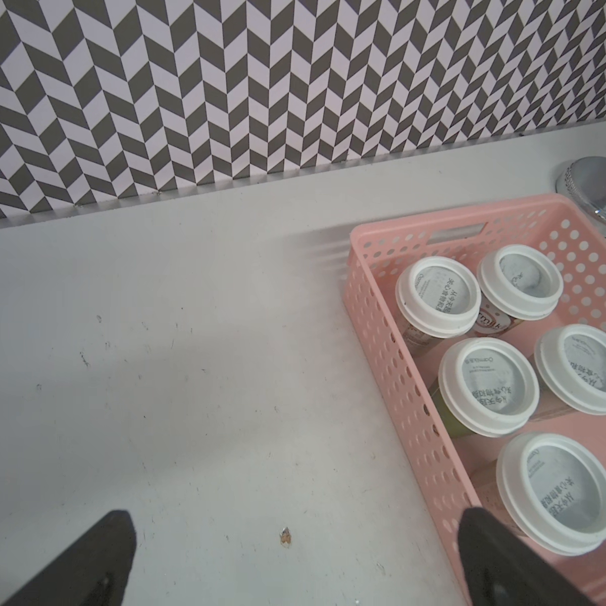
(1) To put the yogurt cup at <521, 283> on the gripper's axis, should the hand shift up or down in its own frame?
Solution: Down.
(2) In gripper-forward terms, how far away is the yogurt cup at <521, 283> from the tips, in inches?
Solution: 9.7 inches.
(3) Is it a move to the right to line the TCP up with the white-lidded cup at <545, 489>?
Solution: Yes.
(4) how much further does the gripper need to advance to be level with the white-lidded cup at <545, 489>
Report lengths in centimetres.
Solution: 9.9 centimetres.
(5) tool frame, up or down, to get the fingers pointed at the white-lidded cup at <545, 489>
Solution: Down.
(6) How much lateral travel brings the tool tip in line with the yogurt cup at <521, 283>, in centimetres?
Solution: Right 23.3 centimetres.
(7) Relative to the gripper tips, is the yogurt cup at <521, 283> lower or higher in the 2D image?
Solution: Higher.
